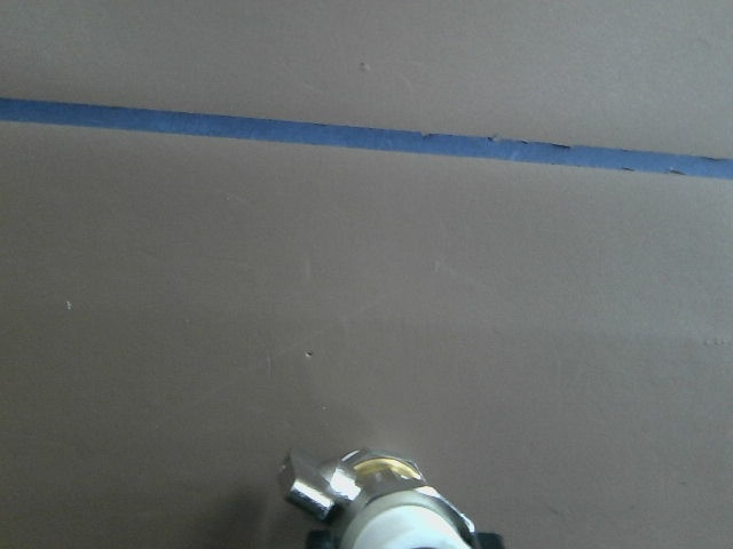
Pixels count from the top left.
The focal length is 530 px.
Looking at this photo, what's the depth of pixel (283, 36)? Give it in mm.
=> around 240 mm
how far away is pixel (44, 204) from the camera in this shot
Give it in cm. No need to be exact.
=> around 23 cm
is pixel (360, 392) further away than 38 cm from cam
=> no
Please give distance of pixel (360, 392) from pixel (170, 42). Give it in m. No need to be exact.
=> around 0.18 m
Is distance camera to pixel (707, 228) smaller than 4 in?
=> no
